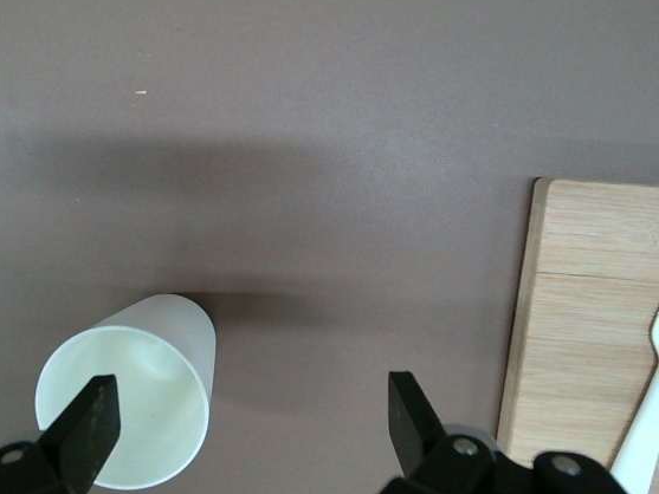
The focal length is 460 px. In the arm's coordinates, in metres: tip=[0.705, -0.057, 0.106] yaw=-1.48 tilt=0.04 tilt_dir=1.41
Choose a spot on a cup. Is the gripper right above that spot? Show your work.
Cup: at (155, 414)
Spot straight below the gripper: (269, 296)
Error right in the picture ≈ -0.059 m
Error up in the picture ≈ -0.052 m
Picture right, in the arm's axes = (cos(yaw), sin(yaw)) = (cos(-1.48), sin(-1.48)) = (0.091, -0.996)
Picture up, in the arm's axes = (-sin(yaw), cos(yaw)) = (0.996, 0.091)
Move = error right * picture right + error up * picture up = -0.059 * (0.091, -0.996) + (-0.052) * (0.996, 0.091) = (-0.057, 0.054) m
New position = tip + move = (0.705, -0.057) + (-0.057, 0.054) = (0.648, -0.003) m
Distance to move = sqrt((-0.057)^2 + 0.054^2) = 0.079 m
Lined up (within 0.02 m)? 0.079 >= 0.02, so no
